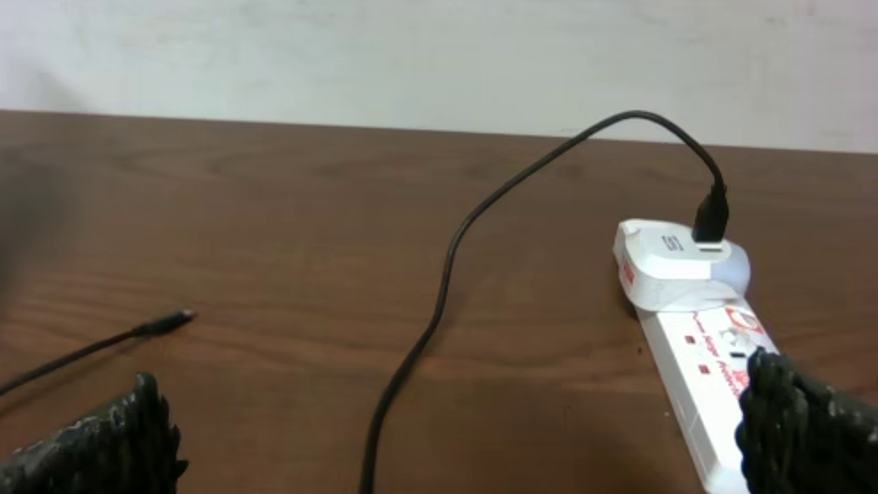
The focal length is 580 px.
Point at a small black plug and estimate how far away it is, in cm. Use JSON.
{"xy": [710, 223], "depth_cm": 33.5}
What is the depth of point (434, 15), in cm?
56.2
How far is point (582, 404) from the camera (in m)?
0.308
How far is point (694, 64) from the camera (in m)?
0.571
